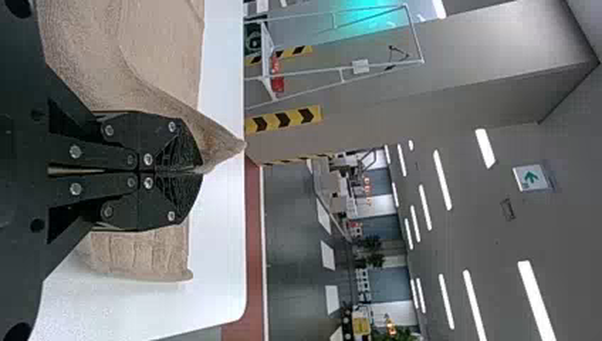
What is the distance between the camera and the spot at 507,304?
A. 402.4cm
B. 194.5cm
A
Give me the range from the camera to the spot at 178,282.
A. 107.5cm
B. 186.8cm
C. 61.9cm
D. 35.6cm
D
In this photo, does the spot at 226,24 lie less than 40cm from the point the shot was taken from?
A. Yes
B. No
B
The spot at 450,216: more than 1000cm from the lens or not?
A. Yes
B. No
B
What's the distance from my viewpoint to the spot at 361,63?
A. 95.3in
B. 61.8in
A
